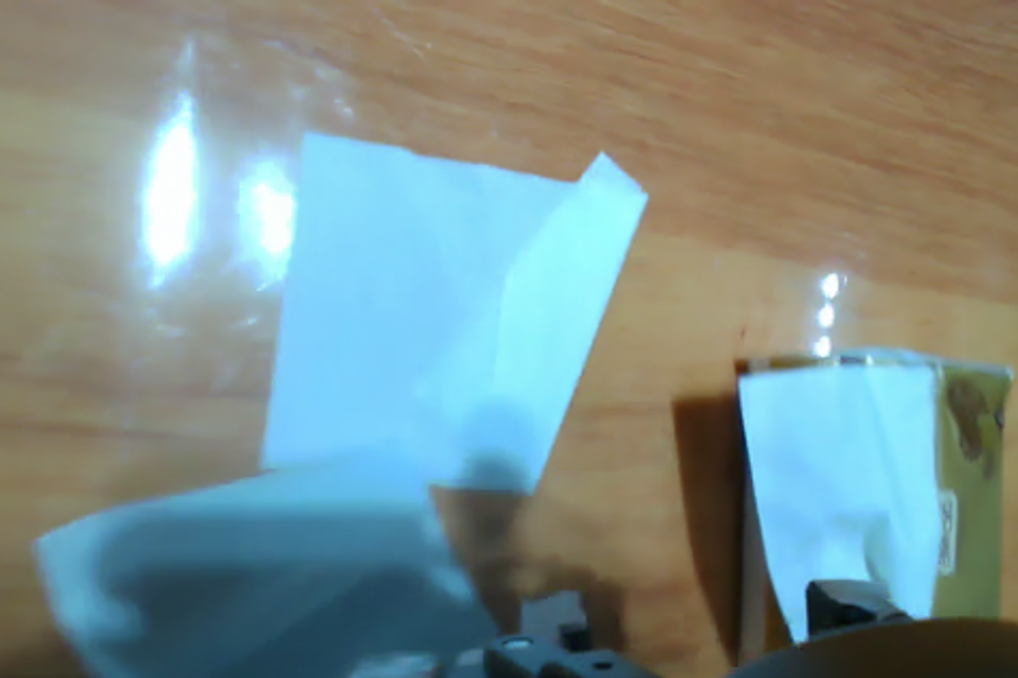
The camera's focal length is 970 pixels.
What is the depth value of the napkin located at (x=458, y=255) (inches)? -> 13.9 in
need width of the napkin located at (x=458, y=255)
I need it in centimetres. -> 11.5 cm
